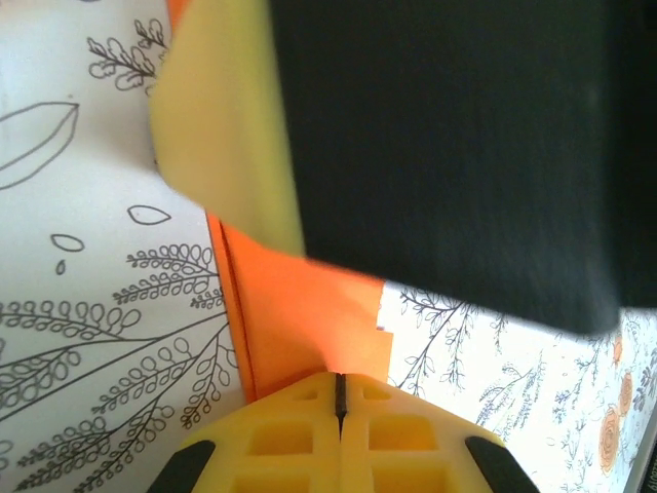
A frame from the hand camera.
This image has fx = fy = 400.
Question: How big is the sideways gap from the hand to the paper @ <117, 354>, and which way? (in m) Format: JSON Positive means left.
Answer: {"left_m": 0.038}

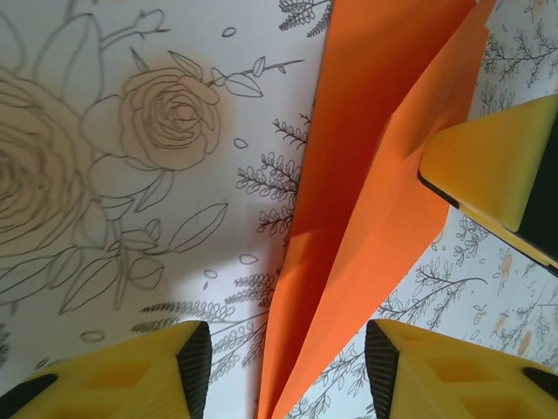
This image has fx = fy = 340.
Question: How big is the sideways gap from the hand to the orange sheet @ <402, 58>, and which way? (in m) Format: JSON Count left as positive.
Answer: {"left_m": -0.043}

